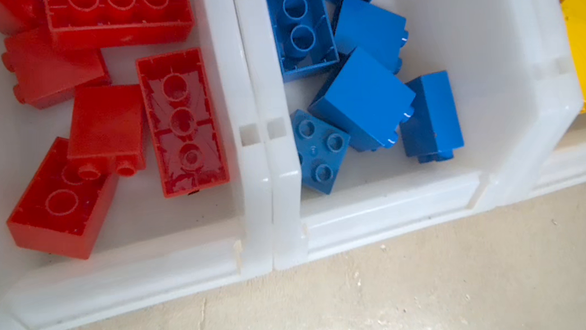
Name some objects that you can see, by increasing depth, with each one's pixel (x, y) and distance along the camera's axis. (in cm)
red toy brick: [60, 212], 16.6 cm
red toy brick: [106, 131], 17.3 cm
red toy brick: [47, 76], 17.9 cm
red toy brick: [174, 86], 18.7 cm
blue toy brick: [364, 99], 18.8 cm
blue toy brick: [433, 132], 19.2 cm
blue toy brick: [321, 146], 19.4 cm

